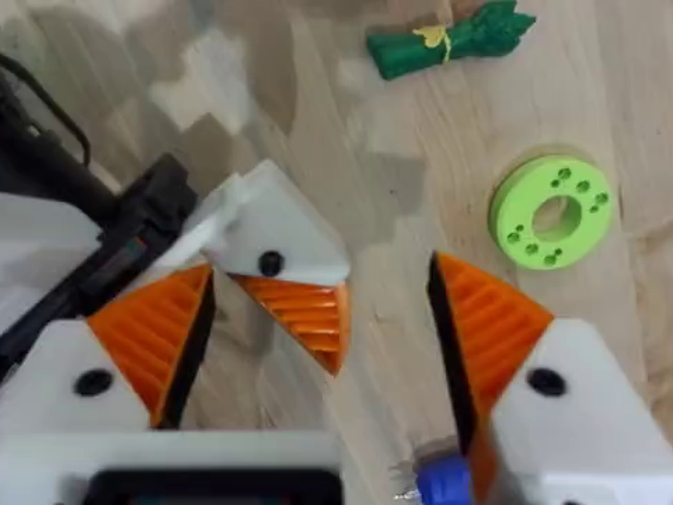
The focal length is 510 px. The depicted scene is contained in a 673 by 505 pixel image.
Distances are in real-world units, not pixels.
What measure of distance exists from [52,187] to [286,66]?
203 mm

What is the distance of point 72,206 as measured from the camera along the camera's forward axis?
177mm

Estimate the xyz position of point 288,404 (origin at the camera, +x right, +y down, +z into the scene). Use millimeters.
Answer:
(-44, 136, 460)

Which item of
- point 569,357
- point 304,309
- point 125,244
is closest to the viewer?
point 569,357

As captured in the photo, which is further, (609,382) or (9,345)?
(9,345)

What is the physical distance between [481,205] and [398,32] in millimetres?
143

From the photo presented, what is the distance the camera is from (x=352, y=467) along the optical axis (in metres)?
0.501

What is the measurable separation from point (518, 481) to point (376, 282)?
32.3 cm

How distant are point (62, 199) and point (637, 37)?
14.89 inches

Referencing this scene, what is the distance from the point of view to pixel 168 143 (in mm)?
353

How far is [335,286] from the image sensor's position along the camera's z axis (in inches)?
8.61

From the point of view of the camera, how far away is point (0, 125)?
0.568 feet

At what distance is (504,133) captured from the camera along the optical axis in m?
0.379

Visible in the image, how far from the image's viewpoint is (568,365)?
12.2 centimetres

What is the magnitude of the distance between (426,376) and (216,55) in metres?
0.317

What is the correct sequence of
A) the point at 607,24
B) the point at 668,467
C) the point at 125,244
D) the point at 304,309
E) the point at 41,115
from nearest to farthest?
the point at 668,467
the point at 125,244
the point at 304,309
the point at 41,115
the point at 607,24

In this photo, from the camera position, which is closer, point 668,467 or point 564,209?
point 668,467

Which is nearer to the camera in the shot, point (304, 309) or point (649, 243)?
point (304, 309)

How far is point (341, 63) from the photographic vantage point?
1.131ft

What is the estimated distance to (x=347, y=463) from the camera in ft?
1.635

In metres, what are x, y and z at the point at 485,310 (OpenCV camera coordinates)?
(0.042, 0.017, 0.149)

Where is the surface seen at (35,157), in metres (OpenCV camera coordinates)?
(-0.108, -0.034, 0.178)

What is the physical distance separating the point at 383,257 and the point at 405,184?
6.1cm
